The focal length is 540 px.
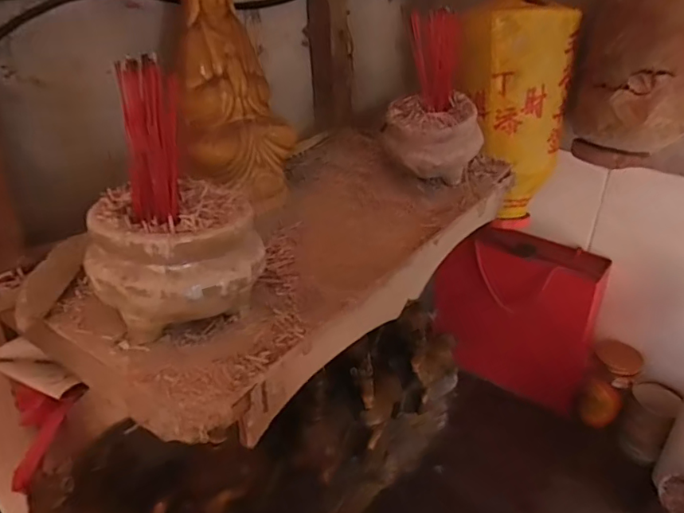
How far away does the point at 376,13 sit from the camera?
0.669m

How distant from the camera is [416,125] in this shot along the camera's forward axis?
46.3 cm

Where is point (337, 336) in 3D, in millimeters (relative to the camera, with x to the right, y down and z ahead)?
(-3, 51, 345)

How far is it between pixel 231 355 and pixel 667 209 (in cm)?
59.3

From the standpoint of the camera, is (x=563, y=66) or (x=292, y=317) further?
(x=563, y=66)

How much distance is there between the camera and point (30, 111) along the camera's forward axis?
0.392m

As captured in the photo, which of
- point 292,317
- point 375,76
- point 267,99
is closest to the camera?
point 292,317

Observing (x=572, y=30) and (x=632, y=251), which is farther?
(x=632, y=251)

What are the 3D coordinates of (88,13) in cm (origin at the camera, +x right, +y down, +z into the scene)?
(-18.4, -17.7, 40.3)

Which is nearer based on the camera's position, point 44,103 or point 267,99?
point 44,103

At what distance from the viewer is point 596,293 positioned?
663mm

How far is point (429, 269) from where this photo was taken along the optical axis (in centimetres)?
42.3

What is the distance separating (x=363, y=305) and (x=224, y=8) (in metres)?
0.252

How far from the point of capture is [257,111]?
1.481 ft

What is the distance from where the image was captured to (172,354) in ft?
1.008

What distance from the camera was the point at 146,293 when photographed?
0.926ft

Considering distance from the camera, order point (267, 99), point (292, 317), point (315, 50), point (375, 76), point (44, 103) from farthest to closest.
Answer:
point (375, 76), point (315, 50), point (267, 99), point (44, 103), point (292, 317)

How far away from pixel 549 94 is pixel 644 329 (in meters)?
0.388

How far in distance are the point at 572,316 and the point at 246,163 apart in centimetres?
45.8

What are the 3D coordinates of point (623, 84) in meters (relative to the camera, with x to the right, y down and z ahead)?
(0.271, -0.166, 0.502)

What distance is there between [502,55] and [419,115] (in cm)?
14.1

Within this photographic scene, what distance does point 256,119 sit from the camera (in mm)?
448

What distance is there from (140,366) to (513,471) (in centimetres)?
58.1
